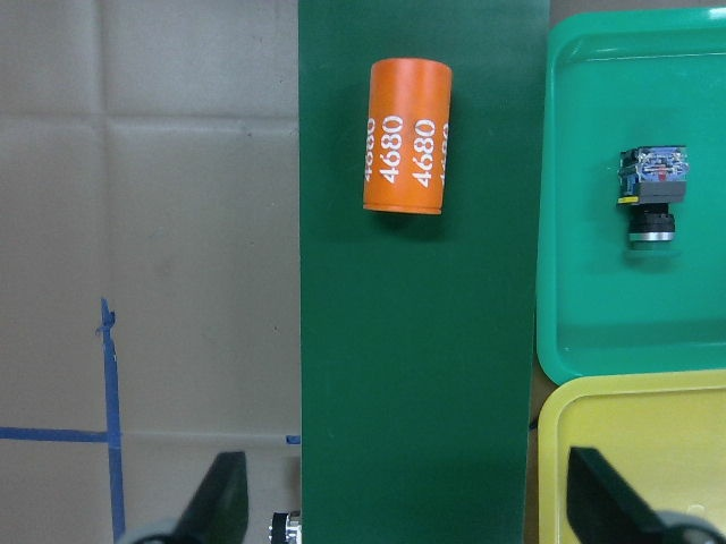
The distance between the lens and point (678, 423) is 16.1 in.
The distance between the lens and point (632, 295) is 15.7 in.
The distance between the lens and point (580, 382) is 14.9 in.
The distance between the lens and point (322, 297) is 12.9 in.
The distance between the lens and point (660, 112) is 15.0 in.
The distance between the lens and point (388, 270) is 12.9 in.
